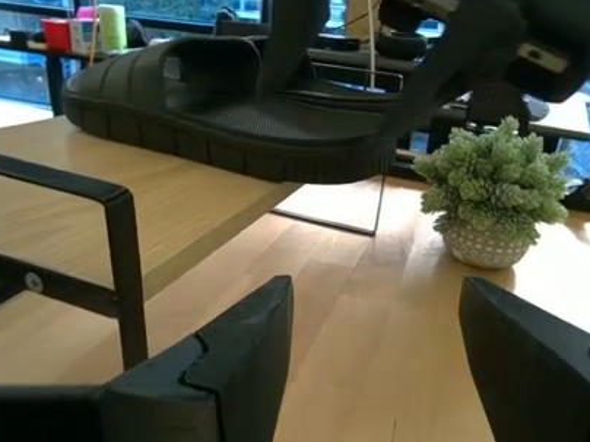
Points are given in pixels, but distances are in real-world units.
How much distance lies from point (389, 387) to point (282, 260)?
187 mm

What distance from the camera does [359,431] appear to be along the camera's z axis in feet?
0.938

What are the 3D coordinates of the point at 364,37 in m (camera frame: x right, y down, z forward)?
(0.186, -0.489, 1.240)

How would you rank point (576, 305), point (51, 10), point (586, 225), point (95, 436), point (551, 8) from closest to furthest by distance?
point (95, 436)
point (551, 8)
point (576, 305)
point (586, 225)
point (51, 10)

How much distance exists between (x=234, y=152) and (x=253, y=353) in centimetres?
18.7

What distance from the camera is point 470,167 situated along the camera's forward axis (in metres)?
0.438

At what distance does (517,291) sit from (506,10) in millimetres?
336

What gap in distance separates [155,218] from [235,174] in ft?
0.210

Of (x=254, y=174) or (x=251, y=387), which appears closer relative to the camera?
(x=251, y=387)

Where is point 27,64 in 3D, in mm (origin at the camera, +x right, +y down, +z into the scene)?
(-2038, -1196, 3771)

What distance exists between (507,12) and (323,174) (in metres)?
0.120

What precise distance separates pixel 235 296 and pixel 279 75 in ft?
0.771

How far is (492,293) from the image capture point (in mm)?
90

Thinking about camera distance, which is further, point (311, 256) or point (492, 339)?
point (311, 256)

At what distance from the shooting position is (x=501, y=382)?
82 millimetres

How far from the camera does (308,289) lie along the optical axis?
0.427 m

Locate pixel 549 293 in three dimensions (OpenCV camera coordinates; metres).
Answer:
(0.251, 0.072, 0.445)

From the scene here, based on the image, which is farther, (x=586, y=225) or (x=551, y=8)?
(x=586, y=225)

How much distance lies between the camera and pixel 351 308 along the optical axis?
1.320ft

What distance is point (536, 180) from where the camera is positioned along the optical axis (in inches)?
16.82

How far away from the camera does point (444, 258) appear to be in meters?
0.494

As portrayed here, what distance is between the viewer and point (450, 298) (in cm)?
42.2

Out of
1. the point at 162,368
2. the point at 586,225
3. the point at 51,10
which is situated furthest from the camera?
the point at 51,10
